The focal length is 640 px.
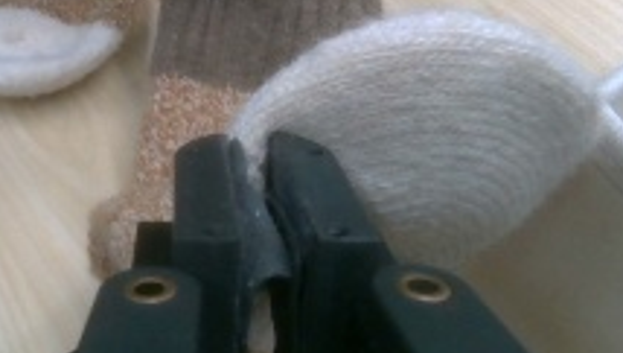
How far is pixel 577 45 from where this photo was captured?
306 mm

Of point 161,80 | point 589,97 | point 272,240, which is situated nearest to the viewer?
point 272,240

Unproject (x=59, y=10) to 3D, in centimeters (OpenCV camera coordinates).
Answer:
(-10.8, -7.2, 25.7)

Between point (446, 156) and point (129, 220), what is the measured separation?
0.132 meters

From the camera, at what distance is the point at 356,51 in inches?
4.17

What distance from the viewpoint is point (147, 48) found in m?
0.275

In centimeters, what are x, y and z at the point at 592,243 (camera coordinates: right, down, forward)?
(6.0, 1.4, 15.4)

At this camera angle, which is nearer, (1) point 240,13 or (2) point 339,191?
(2) point 339,191

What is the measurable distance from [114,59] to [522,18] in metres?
0.188

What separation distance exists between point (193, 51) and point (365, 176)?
0.127 m

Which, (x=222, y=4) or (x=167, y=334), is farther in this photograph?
(x=222, y=4)

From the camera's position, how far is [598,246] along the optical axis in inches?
5.99

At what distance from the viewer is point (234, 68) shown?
0.222 metres

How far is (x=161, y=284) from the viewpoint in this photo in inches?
2.76

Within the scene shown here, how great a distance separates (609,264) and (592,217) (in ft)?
0.040

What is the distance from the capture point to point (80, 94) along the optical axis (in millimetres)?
257

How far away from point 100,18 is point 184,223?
208 millimetres

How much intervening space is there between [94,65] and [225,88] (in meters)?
0.070

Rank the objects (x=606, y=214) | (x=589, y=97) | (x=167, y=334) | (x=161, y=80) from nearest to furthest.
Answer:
1. (x=167, y=334)
2. (x=589, y=97)
3. (x=606, y=214)
4. (x=161, y=80)

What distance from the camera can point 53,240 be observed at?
0.221 metres

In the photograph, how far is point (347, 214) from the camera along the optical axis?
3.27 inches

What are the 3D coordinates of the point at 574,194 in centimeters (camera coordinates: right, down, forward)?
(5.5, 0.3, 14.9)

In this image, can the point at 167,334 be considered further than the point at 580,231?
No
